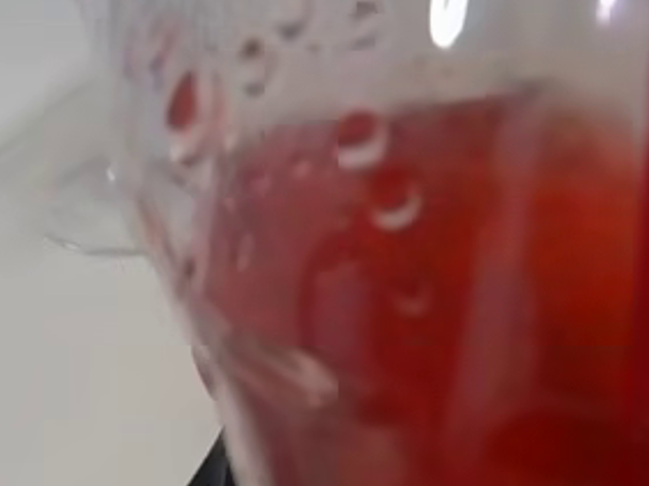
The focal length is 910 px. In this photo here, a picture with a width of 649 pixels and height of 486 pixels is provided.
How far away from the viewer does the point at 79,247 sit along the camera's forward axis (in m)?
0.29

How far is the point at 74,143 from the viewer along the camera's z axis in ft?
1.19

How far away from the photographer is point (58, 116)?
0.39m

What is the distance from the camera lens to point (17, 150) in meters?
0.36
